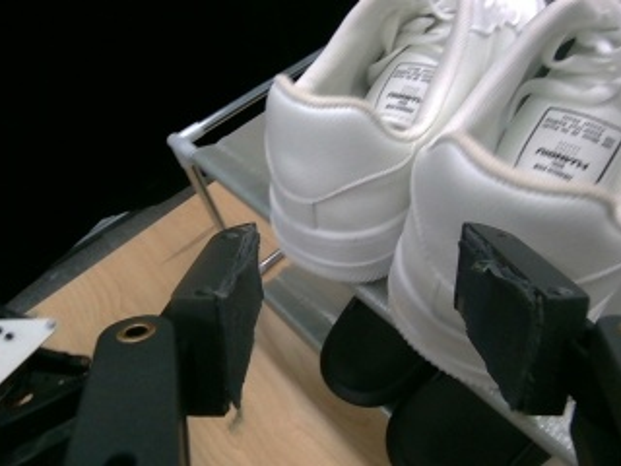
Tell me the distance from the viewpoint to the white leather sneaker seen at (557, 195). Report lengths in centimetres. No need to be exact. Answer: It's 12 centimetres away.
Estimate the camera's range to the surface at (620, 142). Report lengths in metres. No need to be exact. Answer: It's roughly 0.17 metres from the lens.
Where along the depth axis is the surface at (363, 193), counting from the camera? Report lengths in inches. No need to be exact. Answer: Maybe 7 inches.
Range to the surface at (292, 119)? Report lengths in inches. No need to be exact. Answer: It's roughly 7 inches from the lens.
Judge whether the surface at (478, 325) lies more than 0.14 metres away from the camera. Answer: nope
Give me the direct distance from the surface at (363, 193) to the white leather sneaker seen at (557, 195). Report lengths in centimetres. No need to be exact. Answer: About 8 centimetres apart.
